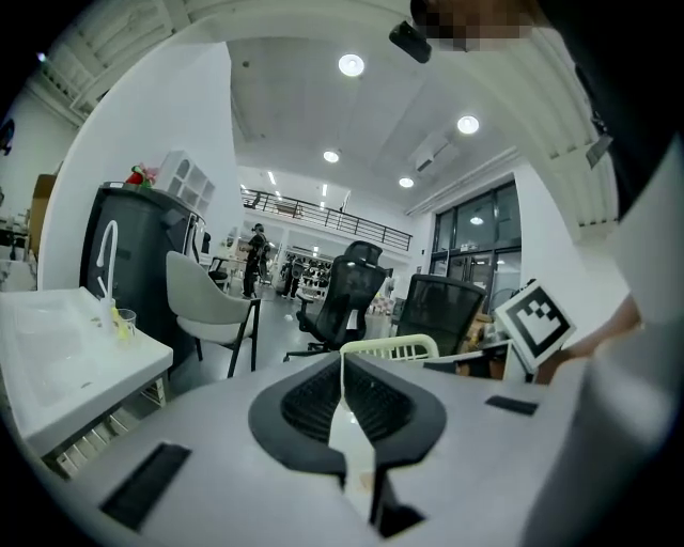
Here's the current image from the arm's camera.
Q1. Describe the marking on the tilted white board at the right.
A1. a black and white blocky square pattern

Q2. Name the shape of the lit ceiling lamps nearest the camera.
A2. round

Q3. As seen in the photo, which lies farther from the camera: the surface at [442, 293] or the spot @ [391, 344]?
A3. The surface at [442, 293]

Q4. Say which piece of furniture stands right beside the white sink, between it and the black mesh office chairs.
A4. A light-coloured chair with dark legs stands beside the sink.

